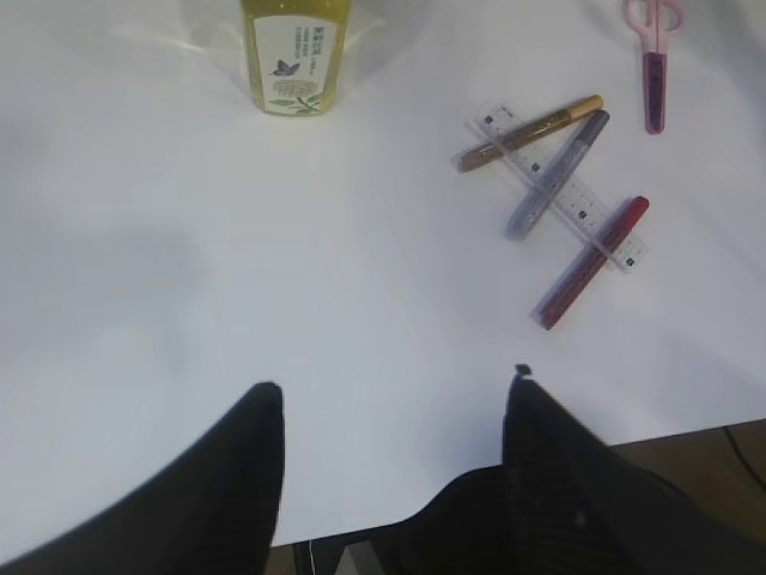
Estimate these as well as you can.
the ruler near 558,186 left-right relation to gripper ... right
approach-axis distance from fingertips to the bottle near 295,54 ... 25.8 cm
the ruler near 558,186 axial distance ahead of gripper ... 33.8 cm
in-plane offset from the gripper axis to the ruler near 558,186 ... 12.7 cm to the right, 3.0 cm down
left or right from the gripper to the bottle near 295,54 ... left
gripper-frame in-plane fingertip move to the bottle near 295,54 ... 5.5 cm to the left, 6.5 cm up
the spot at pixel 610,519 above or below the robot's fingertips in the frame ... below
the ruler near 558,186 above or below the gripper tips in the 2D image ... above
